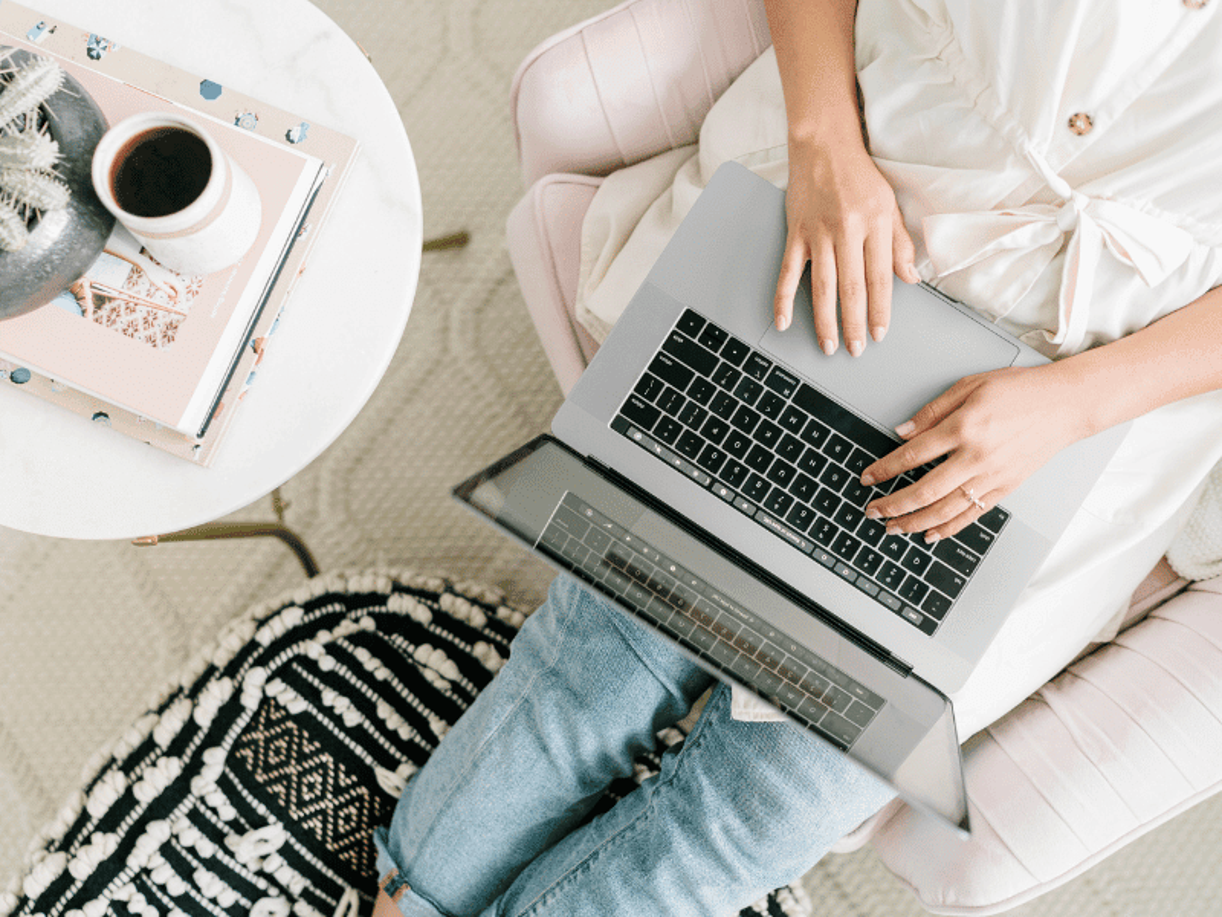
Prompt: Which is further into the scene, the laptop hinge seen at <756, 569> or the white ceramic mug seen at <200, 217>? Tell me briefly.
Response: My answer is the laptop hinge.

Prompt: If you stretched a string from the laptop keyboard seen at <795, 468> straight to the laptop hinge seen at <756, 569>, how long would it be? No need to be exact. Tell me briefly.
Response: Around 3 inches.

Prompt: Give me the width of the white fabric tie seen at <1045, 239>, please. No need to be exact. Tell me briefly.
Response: Just about 7 inches.

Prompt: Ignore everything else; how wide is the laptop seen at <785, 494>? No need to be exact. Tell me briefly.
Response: Probably around 12 inches.

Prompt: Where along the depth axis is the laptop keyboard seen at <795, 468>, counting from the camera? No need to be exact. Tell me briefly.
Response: It's 25 inches away.

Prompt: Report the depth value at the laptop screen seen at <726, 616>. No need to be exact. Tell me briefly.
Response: Around 24 inches.

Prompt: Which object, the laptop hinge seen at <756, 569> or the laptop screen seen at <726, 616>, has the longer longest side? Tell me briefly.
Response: The laptop screen is physically larger.

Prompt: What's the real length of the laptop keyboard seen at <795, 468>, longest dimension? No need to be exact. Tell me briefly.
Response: I'd guess 10 inches.

